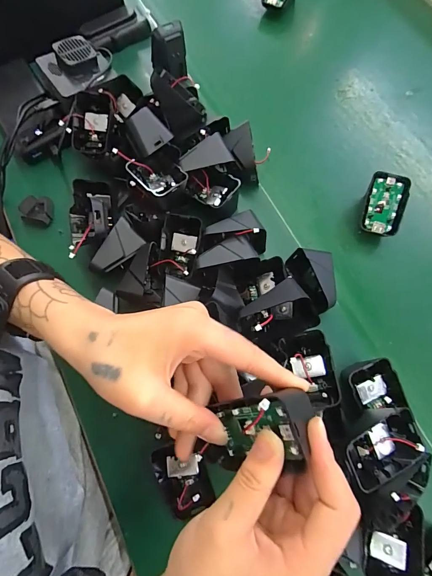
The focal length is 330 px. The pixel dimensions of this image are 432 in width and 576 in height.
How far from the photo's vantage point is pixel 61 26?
458mm

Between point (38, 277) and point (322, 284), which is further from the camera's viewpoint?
point (322, 284)

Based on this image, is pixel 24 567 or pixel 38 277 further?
pixel 38 277

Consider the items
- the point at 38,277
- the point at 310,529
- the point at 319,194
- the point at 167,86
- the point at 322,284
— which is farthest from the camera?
the point at 319,194

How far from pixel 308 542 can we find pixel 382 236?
1.070 feet

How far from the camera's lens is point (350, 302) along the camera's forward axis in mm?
388

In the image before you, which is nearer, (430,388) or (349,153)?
(430,388)

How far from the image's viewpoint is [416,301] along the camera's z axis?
0.383 m

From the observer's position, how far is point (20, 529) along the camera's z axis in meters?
0.218

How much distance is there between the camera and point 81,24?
0.470 metres

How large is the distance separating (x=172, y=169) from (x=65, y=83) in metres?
0.185

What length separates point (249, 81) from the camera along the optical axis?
0.742 meters

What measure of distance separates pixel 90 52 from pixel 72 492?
496 mm

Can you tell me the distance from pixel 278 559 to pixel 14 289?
0.244m

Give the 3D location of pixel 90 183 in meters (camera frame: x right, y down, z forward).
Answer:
(-0.137, -0.114, 0.363)

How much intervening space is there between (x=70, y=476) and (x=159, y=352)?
22.9 cm

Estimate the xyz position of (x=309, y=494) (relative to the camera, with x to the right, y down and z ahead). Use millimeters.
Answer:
(54, 120, 194)

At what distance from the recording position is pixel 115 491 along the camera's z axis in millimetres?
357

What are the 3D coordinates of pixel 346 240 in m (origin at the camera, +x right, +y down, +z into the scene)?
(0.157, -0.057, 0.400)

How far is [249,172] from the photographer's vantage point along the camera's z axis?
1.295ft

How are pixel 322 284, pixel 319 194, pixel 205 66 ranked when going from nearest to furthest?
pixel 322 284 < pixel 319 194 < pixel 205 66

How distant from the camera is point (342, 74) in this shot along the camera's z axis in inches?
25.98
